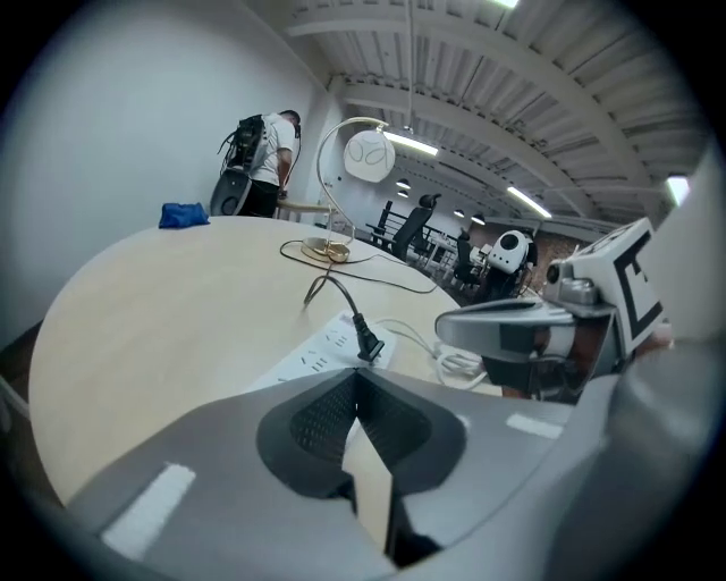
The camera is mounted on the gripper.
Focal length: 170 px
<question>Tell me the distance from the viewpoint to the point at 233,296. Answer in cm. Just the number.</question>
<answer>21.7</answer>
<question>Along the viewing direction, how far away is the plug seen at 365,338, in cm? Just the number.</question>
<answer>15.8</answer>
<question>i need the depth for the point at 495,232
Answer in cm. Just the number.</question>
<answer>388.0</answer>
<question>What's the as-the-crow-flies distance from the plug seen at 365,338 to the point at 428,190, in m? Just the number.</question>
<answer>4.893</answer>
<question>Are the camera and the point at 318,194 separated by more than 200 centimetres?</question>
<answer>yes</answer>
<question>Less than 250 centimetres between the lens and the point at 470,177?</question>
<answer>no</answer>
